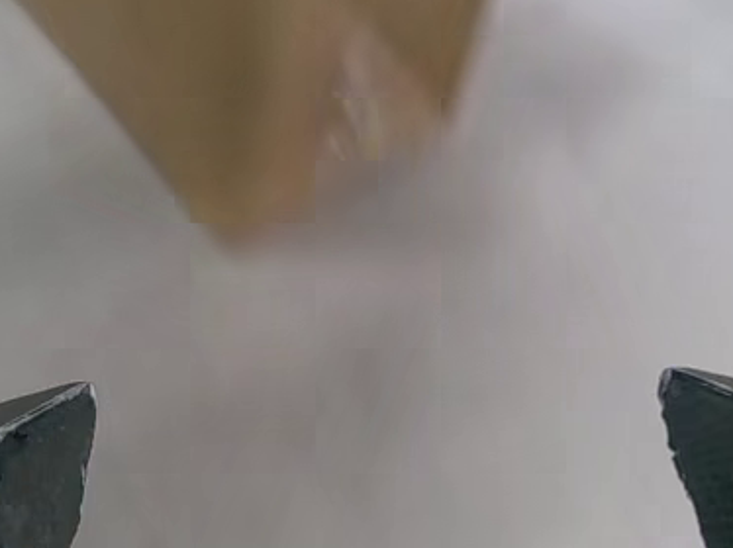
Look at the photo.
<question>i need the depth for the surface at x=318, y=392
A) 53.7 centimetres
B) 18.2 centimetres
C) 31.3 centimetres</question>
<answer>B</answer>
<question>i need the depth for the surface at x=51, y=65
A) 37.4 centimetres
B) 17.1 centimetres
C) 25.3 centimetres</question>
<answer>C</answer>
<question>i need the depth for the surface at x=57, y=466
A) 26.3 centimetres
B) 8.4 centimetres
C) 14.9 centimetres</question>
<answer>B</answer>
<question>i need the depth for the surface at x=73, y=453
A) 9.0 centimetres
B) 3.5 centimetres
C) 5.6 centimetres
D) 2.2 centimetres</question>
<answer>A</answer>
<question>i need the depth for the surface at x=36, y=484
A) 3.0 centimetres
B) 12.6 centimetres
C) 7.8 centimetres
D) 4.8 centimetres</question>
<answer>C</answer>
